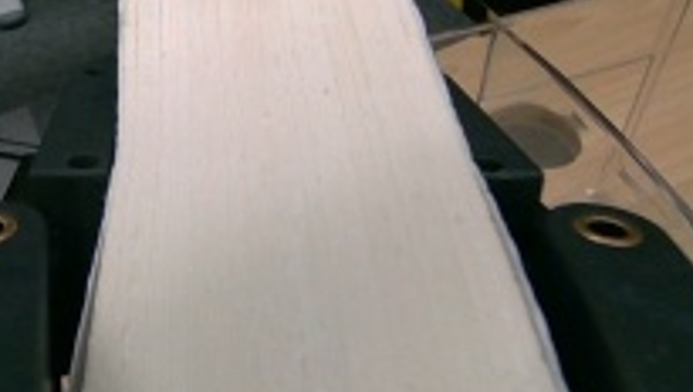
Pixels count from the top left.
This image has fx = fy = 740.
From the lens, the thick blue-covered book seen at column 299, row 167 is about 84 mm away.
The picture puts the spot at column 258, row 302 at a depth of 73 mm.
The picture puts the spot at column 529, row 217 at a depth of 85 mm.
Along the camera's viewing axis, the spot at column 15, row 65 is 1409 mm out.
